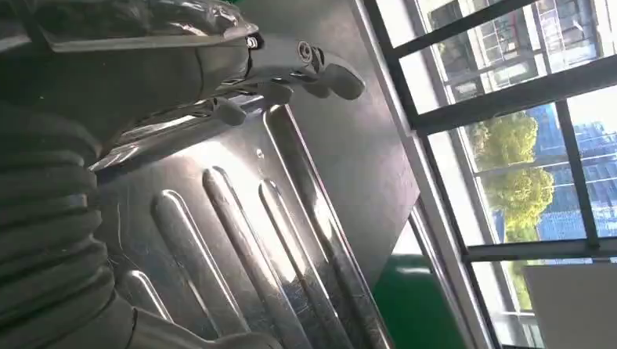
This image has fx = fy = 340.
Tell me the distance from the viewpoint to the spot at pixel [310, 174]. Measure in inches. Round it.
It's roughly 11 in from the lens.
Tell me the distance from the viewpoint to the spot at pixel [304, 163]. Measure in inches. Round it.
It's roughly 11 in from the lens.
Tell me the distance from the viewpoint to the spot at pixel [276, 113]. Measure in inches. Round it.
It's roughly 11 in from the lens.
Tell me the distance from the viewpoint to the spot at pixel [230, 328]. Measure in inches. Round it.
It's roughly 8 in from the lens.
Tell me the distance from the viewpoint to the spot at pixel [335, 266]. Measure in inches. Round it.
It's roughly 11 in from the lens.
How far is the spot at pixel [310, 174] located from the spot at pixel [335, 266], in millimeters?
It's about 82 mm.
